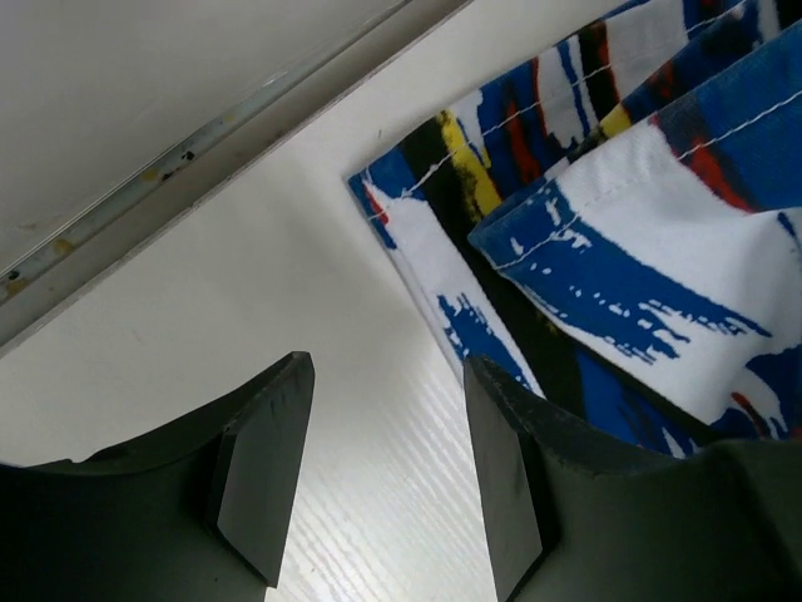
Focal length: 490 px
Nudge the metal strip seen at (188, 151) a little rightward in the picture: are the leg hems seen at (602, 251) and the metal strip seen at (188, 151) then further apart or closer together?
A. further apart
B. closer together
B
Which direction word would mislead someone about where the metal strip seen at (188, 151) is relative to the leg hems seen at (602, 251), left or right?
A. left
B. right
B
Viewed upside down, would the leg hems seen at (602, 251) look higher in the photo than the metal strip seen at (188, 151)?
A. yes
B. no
A
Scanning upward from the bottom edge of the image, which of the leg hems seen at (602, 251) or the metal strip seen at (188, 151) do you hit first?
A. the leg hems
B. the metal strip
A
